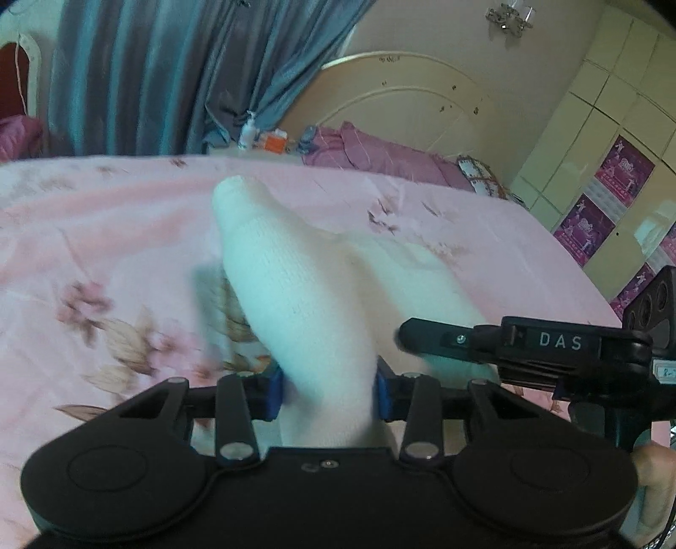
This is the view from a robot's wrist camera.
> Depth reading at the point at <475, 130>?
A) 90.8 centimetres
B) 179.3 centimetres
B
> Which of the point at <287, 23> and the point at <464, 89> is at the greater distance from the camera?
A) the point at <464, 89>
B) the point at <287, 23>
A
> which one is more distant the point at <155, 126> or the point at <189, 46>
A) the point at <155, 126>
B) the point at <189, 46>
A
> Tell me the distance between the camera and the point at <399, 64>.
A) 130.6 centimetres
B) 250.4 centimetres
A
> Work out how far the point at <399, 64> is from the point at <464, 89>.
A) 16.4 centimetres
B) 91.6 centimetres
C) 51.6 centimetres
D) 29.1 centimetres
C
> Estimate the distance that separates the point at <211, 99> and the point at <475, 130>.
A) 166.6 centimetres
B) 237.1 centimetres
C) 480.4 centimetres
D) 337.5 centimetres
A
